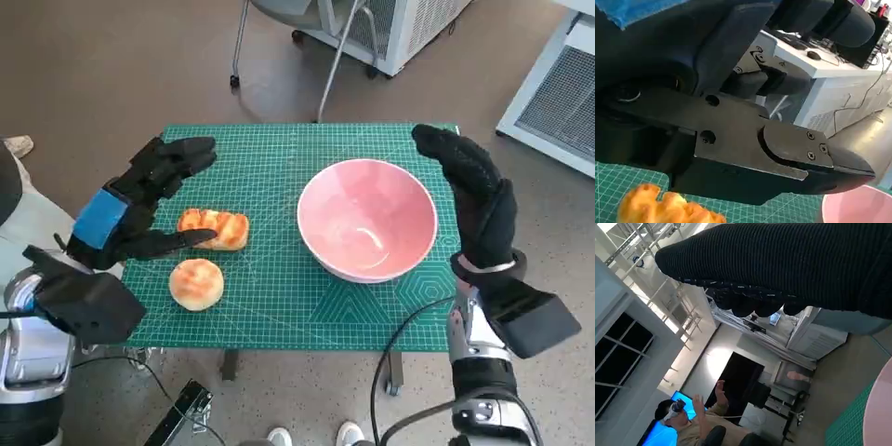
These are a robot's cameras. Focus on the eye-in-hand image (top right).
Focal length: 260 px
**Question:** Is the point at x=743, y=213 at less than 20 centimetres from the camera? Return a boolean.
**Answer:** False

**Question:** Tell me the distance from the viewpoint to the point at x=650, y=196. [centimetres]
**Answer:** About 28 centimetres.

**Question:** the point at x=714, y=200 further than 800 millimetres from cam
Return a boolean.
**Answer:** False

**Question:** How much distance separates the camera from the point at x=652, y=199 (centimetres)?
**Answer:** About 28 centimetres.

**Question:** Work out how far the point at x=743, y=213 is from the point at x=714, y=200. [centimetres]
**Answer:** About 4 centimetres.

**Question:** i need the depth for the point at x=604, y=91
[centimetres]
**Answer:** About 6 centimetres.

